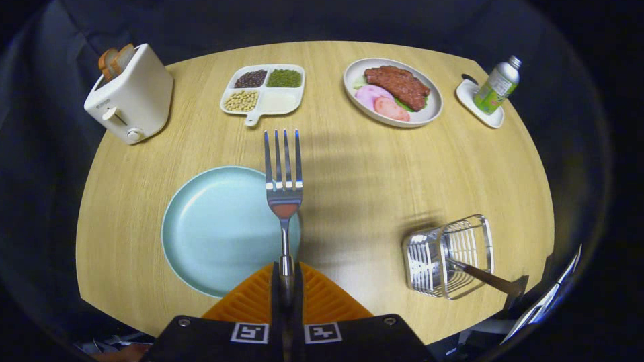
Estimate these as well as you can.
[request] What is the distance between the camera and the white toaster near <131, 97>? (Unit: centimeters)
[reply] roughly 24cm
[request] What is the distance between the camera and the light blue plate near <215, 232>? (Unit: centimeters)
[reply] roughly 28cm
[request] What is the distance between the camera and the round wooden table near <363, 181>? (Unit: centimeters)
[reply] roughly 33cm
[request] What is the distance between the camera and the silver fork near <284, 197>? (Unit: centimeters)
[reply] roughly 15cm
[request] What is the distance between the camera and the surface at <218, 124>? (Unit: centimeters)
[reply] roughly 37cm
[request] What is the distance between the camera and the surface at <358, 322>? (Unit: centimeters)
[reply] roughly 7cm
